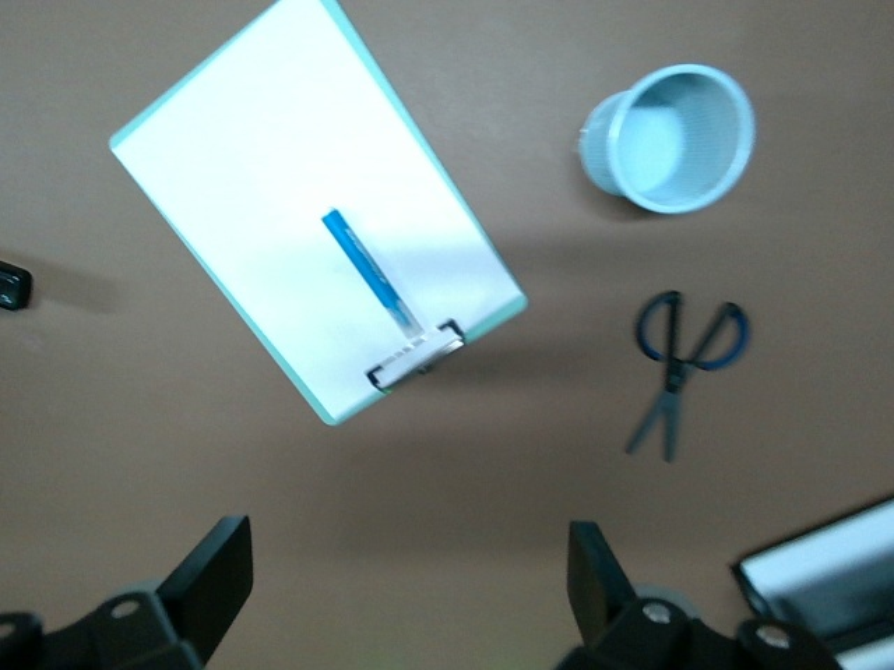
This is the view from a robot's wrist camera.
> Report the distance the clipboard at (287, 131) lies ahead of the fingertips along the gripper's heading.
30.1cm
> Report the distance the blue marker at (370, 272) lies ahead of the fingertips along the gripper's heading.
30.4cm
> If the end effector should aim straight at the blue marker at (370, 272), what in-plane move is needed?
5.4cm to the left, then 8.0cm up
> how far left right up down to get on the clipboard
12.0cm to the left, then 19.4cm up
